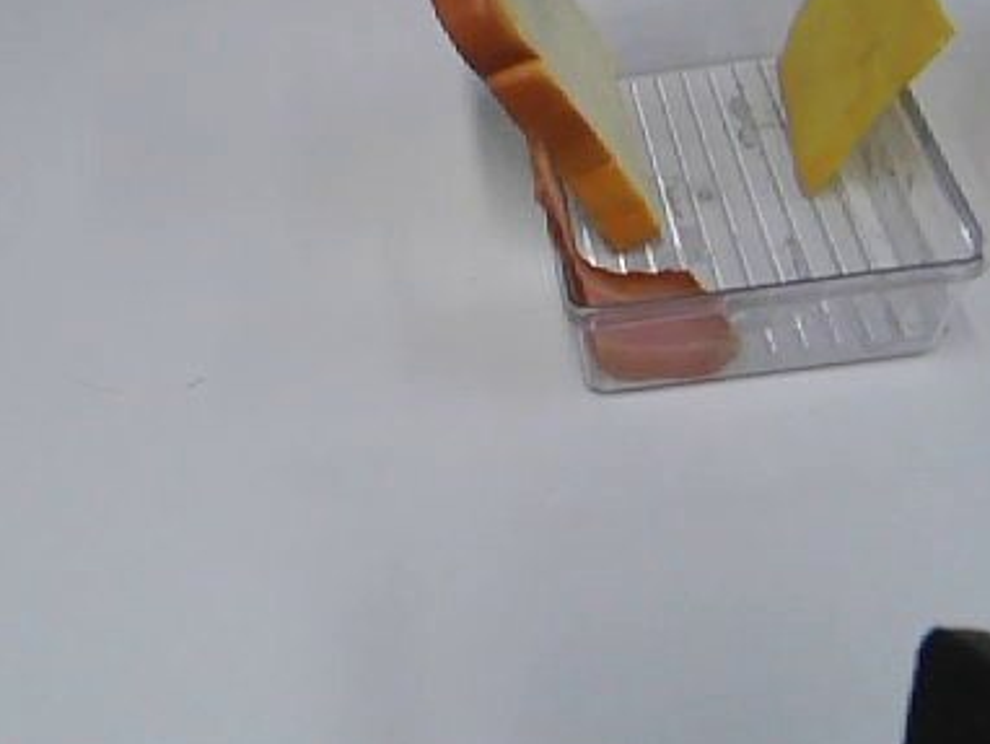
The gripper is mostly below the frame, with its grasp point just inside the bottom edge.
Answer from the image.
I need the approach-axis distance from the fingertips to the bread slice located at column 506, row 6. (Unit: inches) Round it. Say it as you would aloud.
twelve inches
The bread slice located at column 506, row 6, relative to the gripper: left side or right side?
right
